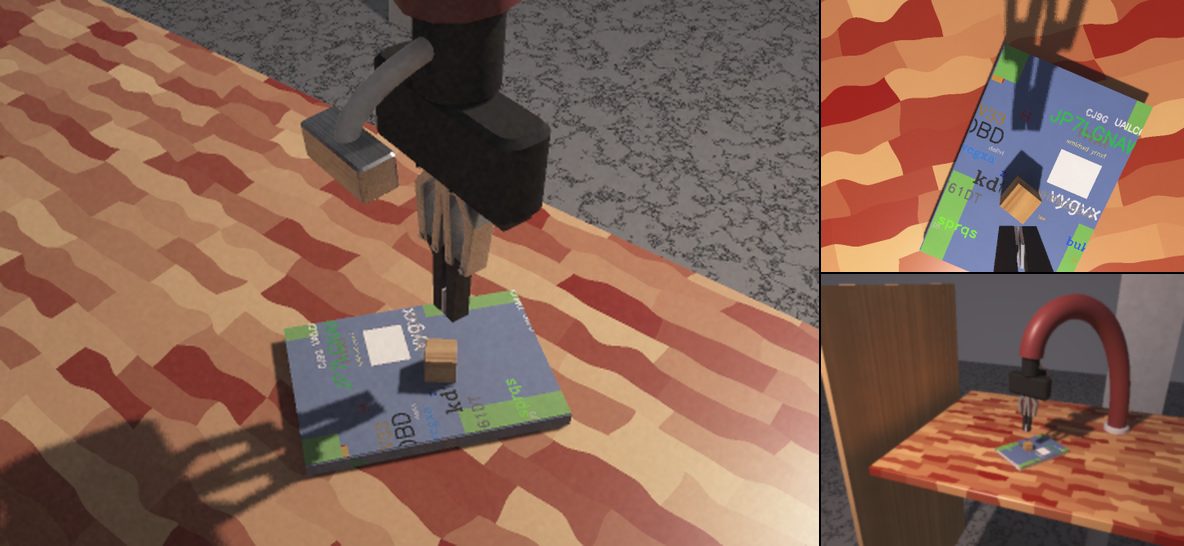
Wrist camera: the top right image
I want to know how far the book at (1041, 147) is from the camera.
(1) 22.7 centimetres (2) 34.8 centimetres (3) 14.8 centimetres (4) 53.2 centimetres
1
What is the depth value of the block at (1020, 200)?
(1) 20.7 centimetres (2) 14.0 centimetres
1
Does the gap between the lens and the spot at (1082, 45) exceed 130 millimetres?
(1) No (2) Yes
2
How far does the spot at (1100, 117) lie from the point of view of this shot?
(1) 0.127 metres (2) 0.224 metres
2
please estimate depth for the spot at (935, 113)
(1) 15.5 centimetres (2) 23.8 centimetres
2
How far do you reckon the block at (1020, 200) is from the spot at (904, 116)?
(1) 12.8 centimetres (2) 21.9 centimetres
1
